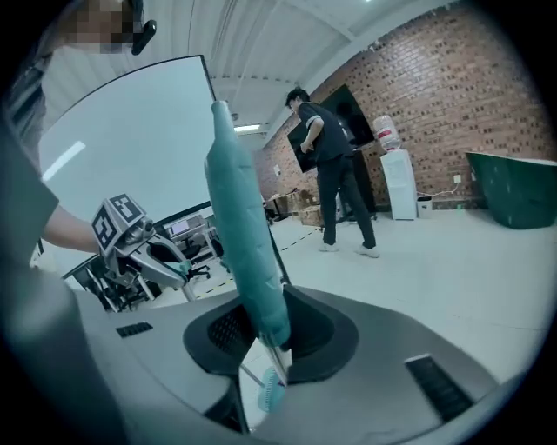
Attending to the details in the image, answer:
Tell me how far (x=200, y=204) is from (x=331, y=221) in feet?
3.515

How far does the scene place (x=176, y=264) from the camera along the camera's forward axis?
0.196 metres

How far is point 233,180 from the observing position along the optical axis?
64 mm

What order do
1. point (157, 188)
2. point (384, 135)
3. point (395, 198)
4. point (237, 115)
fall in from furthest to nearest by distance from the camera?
point (237, 115) → point (395, 198) → point (384, 135) → point (157, 188)

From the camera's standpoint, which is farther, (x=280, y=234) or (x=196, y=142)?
(x=280, y=234)

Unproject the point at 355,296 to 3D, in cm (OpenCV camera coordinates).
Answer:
(47.9, 45.8, 66.9)

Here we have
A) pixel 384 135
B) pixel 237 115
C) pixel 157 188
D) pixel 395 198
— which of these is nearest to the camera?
pixel 157 188

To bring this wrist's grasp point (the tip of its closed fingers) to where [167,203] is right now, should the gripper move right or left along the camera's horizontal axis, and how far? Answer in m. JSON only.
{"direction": "left", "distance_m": 0.378}

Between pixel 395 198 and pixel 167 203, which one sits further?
pixel 395 198

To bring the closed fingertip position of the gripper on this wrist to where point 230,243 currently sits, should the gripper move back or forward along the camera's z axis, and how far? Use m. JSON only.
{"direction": "back", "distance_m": 0.039}

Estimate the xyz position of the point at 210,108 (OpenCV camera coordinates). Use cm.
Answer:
(-28.1, -48.1, 41.7)

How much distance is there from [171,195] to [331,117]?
1202 mm

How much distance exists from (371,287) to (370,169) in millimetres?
1700

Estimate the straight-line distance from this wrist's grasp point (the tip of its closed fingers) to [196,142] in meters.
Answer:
0.556

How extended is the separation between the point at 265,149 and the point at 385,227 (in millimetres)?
3565

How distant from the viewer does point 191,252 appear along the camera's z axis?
1.626 meters

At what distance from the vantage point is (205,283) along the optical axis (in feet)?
4.918

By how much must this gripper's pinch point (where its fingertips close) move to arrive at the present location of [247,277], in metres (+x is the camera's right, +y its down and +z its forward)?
(-0.009, -0.022, -0.038)

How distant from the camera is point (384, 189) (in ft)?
5.109

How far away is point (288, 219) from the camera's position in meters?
3.470

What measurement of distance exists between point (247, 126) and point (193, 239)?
2851mm

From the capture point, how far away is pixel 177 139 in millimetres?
376

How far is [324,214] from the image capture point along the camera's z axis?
1166 mm

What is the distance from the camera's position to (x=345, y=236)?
1464mm

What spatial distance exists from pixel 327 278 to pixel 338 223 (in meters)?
1.213

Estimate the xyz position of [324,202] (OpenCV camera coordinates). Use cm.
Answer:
(41.5, -17.4, 111.0)

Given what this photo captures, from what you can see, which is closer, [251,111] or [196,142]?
[196,142]
